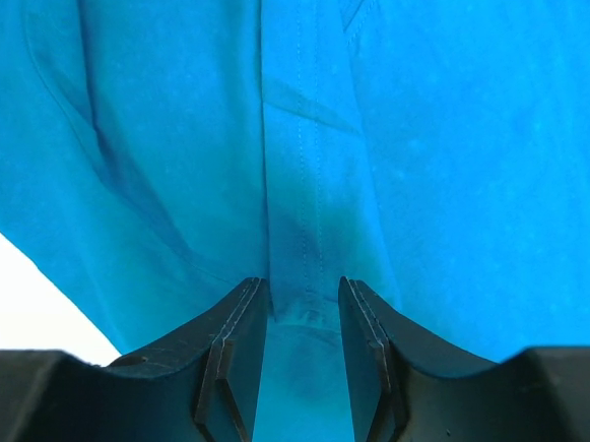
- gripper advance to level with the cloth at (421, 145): 5.6 centimetres
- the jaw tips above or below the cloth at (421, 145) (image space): below
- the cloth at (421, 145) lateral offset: 5.4 centimetres right
